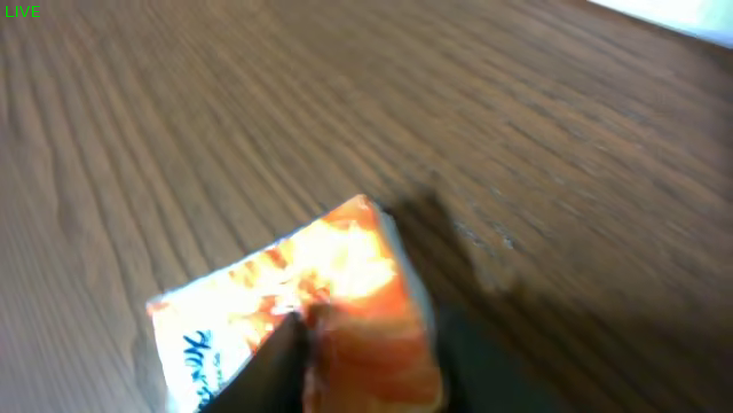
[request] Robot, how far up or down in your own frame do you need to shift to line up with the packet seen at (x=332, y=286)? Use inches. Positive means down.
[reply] -0.8
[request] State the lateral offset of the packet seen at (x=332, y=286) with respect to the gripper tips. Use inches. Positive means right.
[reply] -0.3
